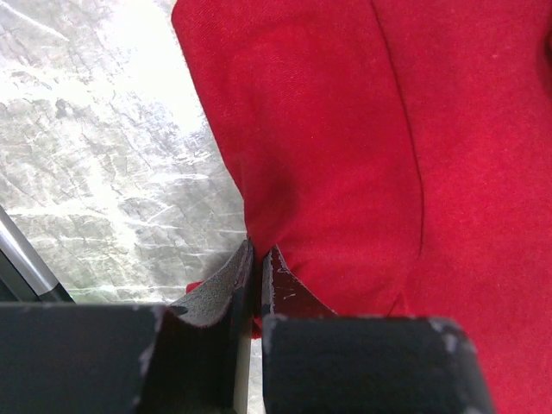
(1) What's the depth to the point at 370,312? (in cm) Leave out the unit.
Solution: 19.2
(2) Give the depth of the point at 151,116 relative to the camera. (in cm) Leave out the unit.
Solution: 15.5
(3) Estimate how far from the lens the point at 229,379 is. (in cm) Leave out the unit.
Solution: 6.1
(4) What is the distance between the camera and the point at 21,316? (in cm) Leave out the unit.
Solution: 3.3
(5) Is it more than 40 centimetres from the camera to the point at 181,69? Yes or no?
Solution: no
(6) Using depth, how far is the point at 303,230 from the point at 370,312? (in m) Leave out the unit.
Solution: 0.068
